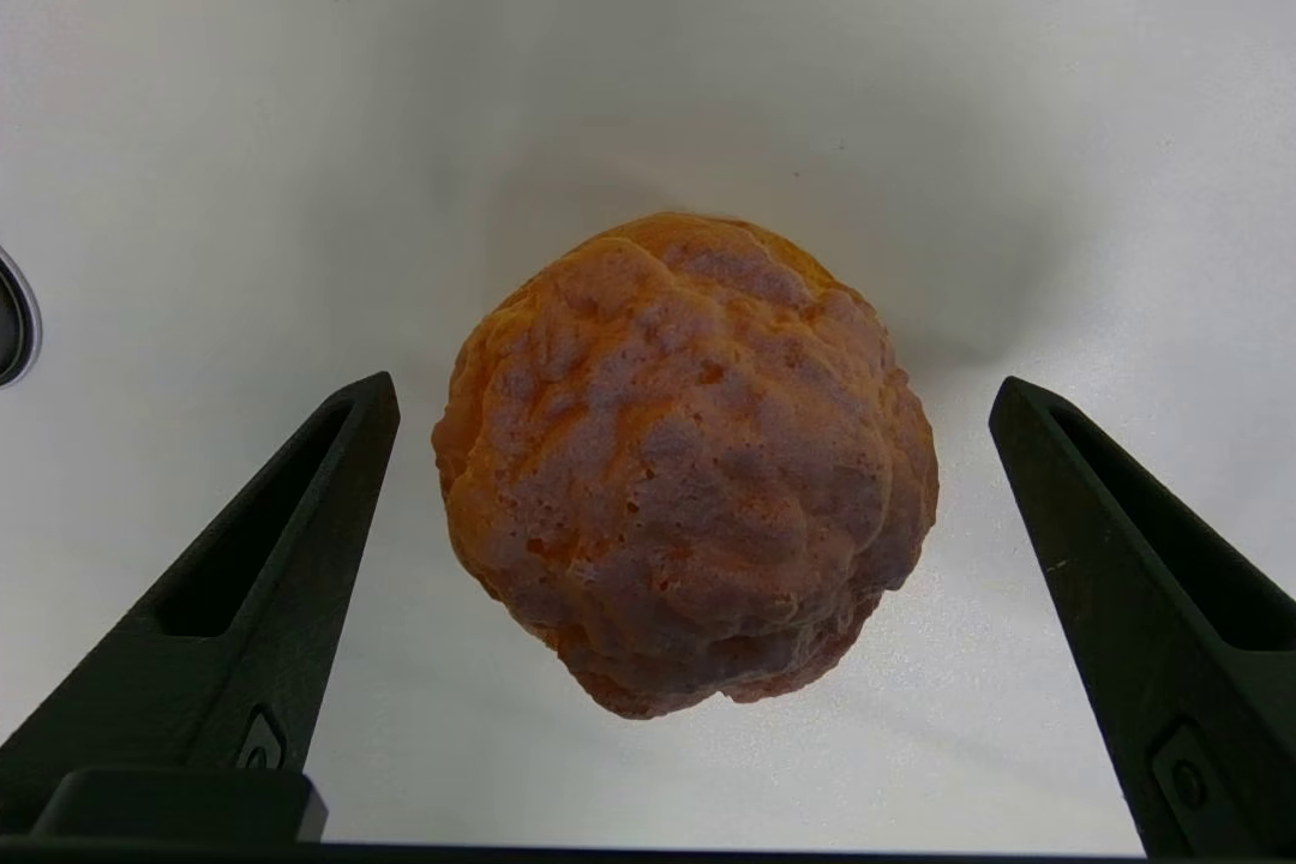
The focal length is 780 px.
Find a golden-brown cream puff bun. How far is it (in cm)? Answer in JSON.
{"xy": [684, 461], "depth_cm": 8.5}
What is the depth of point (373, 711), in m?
0.187
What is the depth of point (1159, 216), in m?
0.123
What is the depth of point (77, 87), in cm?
12.6
